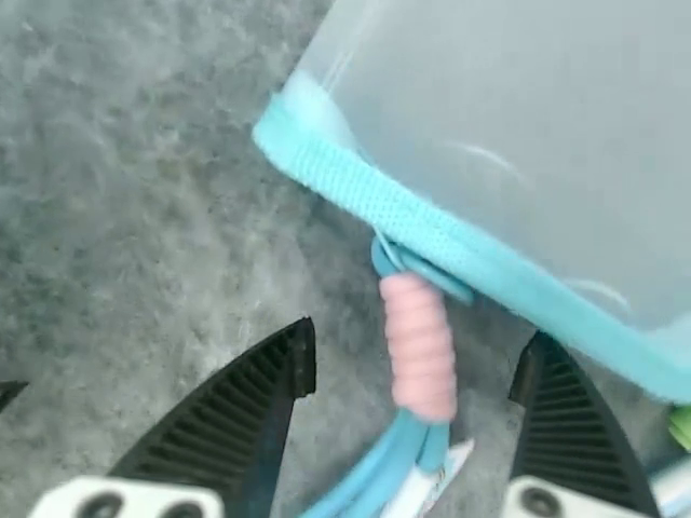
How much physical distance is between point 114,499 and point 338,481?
0.09m

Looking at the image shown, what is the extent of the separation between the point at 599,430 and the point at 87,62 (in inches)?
5.41

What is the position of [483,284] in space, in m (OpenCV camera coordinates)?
(0.028, 0.006, 0.107)

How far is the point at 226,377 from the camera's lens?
103 mm

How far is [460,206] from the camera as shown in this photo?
0.409ft

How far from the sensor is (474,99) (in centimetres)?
11.7

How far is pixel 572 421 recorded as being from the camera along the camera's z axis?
0.310ft

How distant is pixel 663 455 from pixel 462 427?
6.1 cm

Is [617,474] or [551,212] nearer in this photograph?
[617,474]

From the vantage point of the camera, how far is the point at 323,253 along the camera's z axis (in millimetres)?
128

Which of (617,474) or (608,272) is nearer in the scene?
(617,474)

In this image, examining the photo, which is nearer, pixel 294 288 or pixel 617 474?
pixel 617 474

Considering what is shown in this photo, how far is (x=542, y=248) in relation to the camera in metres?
0.13

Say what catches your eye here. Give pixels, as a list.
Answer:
- blue cord (374,479)

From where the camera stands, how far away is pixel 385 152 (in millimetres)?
121

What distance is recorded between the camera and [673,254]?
0.13 meters

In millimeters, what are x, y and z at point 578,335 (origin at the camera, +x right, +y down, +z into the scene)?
(52, 18, 113)

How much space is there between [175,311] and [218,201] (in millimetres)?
33
